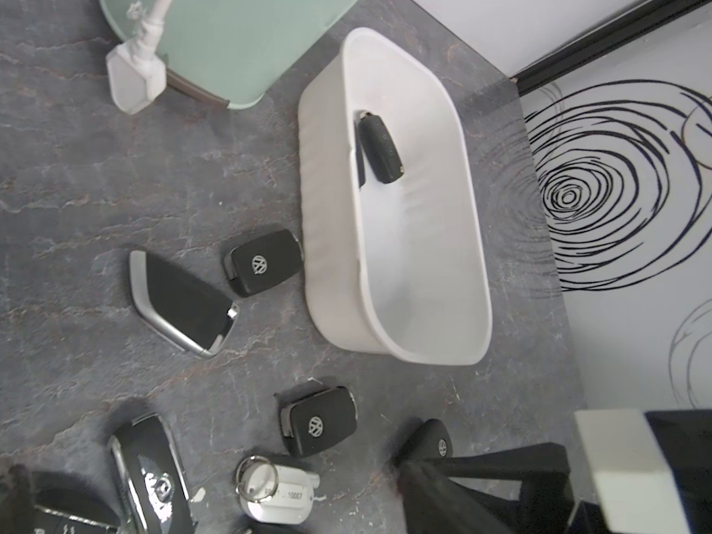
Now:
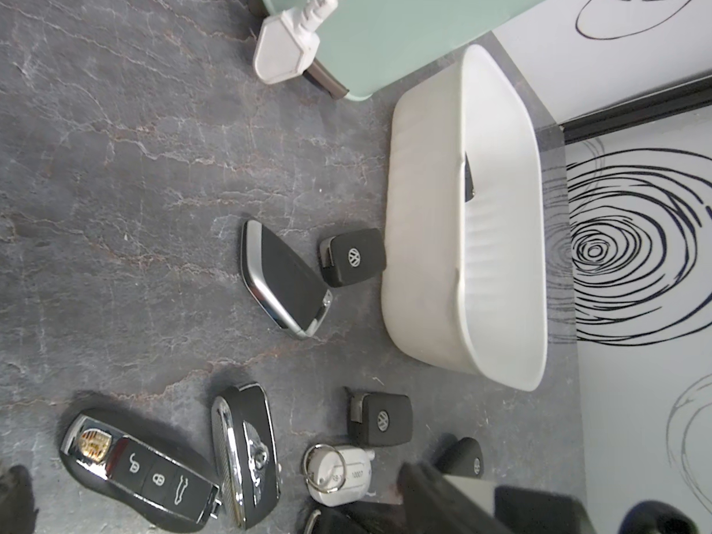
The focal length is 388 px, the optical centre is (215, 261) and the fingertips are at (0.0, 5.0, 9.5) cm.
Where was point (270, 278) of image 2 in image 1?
[161, 305]
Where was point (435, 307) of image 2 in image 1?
[347, 301]
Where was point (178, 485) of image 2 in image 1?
out of view
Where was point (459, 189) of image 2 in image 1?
[352, 177]
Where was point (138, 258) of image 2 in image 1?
[8, 314]
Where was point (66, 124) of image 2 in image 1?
out of view
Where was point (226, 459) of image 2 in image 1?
[127, 496]
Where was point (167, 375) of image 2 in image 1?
[56, 423]
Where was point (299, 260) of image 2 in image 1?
[196, 279]
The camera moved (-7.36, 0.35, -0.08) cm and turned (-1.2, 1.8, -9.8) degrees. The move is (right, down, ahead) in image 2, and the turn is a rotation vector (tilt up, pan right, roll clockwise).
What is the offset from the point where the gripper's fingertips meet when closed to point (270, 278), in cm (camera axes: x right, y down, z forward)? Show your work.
In image 1: (161, 305)
Lens distortion: small
With the camera's turn undone = (161, 305) rotated by (1.2, -1.8, 9.8) degrees = (143, 286)
Parallax in x = 143 - 270 = -127 px
Pixels from centre = 143 - 215 = -72 px
Depth = (focal length * move right - pixels from centre * move ahead) / parallax = (388 * (-7.36) - (-72) * (-0.08)) / (-127) = (-2855.68 - 5.76) / (-127) = -2861.44 / (-127) = 22.5 cm
Right of the camera = (x - centre x) * depth / focal length = (270 - 215) * 22.5 / 388 = 3.2 cm
Down from the camera = (y - centre y) * depth / focal length = (278 - 261) * 22.5 / 388 = 1.0 cm
From the fingertips = (right, down, depth) - fingertips = (3.2, 1.0, 22.5) - (0.0, 5.0, 9.5) = (3.2, -4.0, 13.0) cm
Between the fingers? no
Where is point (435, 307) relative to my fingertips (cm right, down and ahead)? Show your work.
In image 1: (347, 301)
Lens distortion: small
With the camera's turn undone = (347, 301) rotated by (1.2, -1.8, 9.8) degrees = (325, 313)
Parallax in x = 325 - 435 = -110 px
Pixels from centre = 325 - 215 = 110 px
Depth = (focal length * move right - pixels from centre * move ahead) / parallax = (388 * (-7.36) - 110 * (-0.08)) / (-110) = (-2855.68 - (-8.8)) / (-110) = -2846.88 / (-110) = 25.9 cm
Right of the camera: about 14.7 cm
Down from the camera: about 2.9 cm
From the fingertips = (right, down, depth) - fingertips = (14.7, 2.9, 25.9) - (0.0, 5.0, 9.5) = (14.7, -2.1, 16.4) cm
Between the fingers? no
